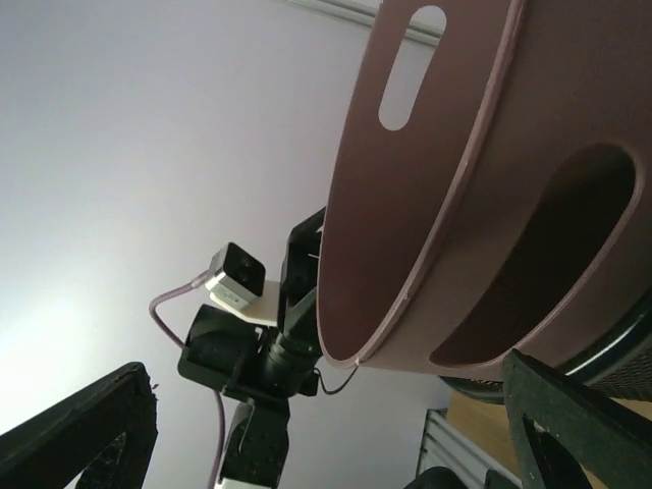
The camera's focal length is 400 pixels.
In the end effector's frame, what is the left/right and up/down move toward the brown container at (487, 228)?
right by 4.2 cm, then up by 2.9 cm
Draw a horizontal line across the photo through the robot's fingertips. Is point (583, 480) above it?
no
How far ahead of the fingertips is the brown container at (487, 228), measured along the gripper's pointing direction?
2.6 cm
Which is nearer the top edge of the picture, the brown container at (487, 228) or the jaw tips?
the brown container at (487, 228)
